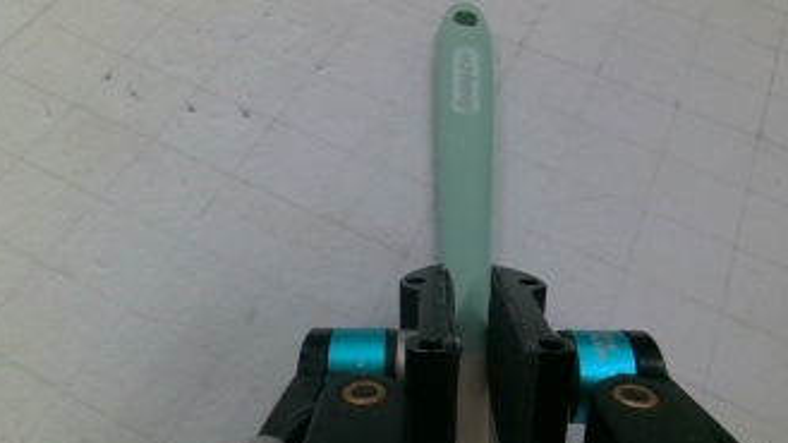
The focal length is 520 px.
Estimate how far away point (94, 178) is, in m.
0.125
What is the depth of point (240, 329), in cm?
11.2
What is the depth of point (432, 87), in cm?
14.4
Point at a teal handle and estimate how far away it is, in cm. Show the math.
Location: (463, 58)
Edge pixels: (437, 177), (492, 177)
Size in the image = 492 - 437 = 55 px
True size ~ 1.4 cm
Depth = focal length * true size / size in the image = 520 * 1.4 / 55 = 13.2 cm
